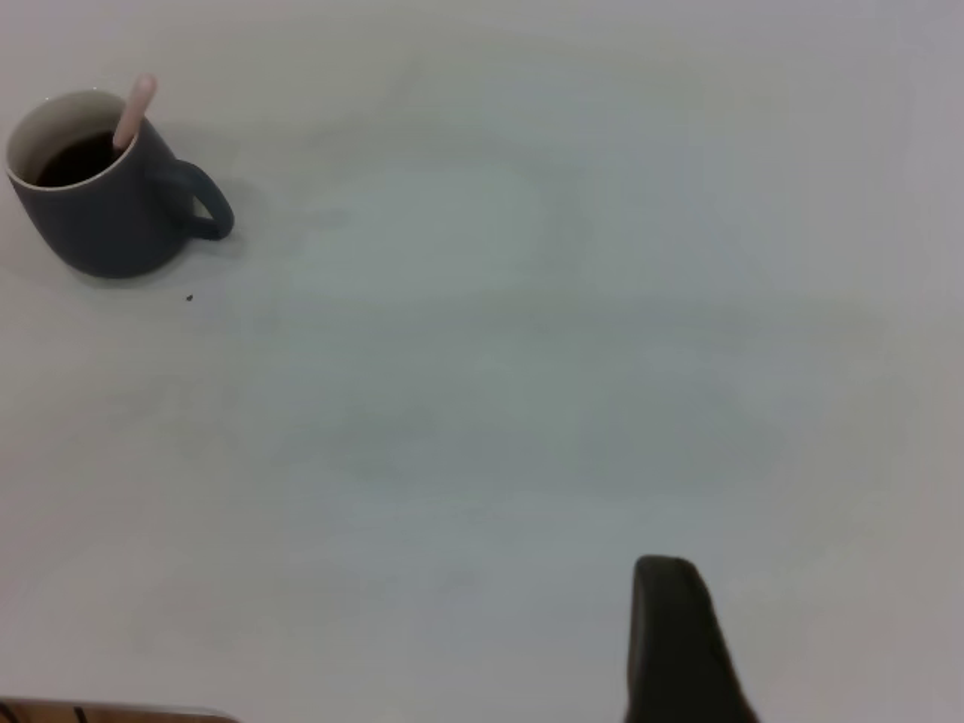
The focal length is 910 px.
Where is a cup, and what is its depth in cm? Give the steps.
Location: (103, 219)
Endpoints: (53, 248), (162, 140)
Size in the image = sqrt((162 - 53)^2 + (248 - 140)^2) = 153 px
True size ≈ 9.6 cm
Depth = focal length * true size / size in the image = 910 * 9.6 / 153 = 57.1 cm
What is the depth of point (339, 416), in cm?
53.7
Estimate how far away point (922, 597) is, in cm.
47.2
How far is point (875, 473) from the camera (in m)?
0.507
